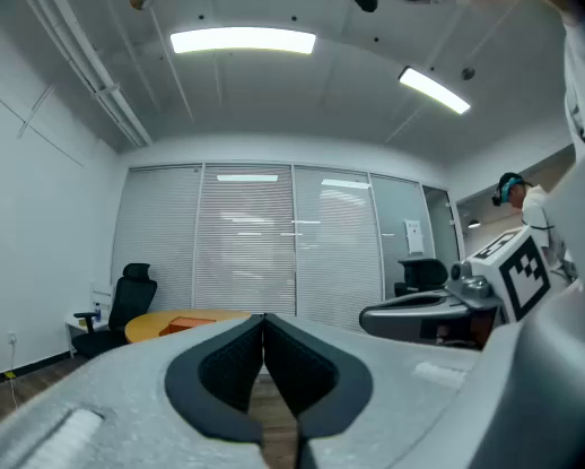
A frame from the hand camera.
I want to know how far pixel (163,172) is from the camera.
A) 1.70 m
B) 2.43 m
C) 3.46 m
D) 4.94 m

A

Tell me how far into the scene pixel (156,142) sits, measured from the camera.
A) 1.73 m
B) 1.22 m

A

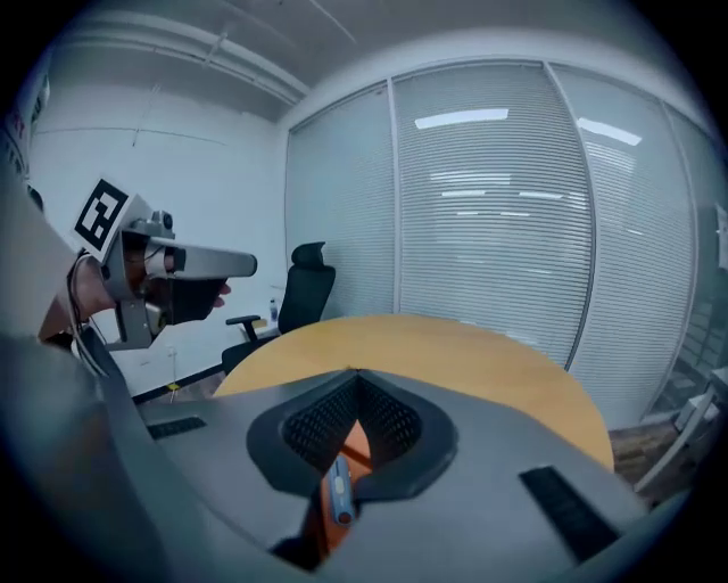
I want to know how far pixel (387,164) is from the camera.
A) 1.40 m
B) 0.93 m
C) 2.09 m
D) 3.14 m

B

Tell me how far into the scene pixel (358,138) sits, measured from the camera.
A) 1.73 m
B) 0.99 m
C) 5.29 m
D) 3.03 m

B

